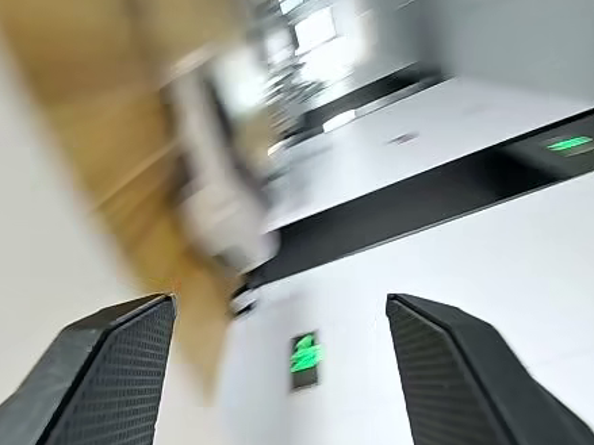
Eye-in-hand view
**Work out how far point (103, 332) is from the camera's viewpoint.**
Roughly 69 mm

**I'm wondering how far point (418, 317) is from point (95, 433).**
Roughly 62 mm

**Along the viewing direction, how far away is point (138, 410)?**
Roughly 77 mm

**Compute the norm of the vector from point (103, 332) to point (127, 305).**
Roughly 18 mm

**Next, the distance between point (486, 345) and point (138, 410).**
Roughly 67 mm

**What's the distance from my viewpoint to point (486, 345)?**
Roughly 68 mm

**Checking: how far is point (95, 433) from my camera right now?**
Roughly 61 mm

